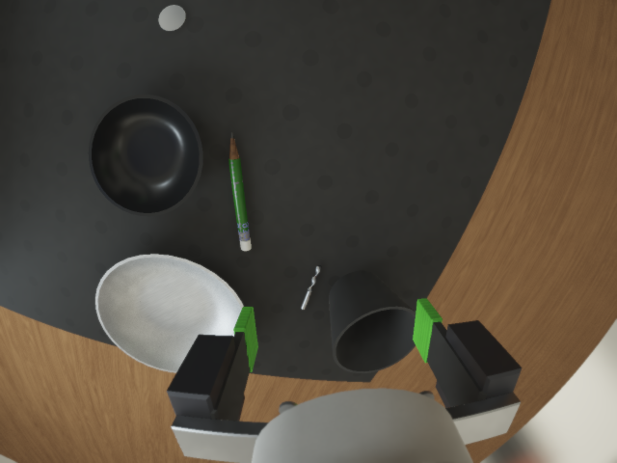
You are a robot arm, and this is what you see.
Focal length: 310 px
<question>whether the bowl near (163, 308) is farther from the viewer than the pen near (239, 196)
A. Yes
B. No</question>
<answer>A. Yes</answer>
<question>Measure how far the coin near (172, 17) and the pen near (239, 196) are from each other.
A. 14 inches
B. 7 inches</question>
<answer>B. 7 inches</answer>
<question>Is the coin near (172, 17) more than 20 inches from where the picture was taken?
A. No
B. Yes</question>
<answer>A. No</answer>
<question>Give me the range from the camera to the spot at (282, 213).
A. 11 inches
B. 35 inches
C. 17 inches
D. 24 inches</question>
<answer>A. 11 inches</answer>
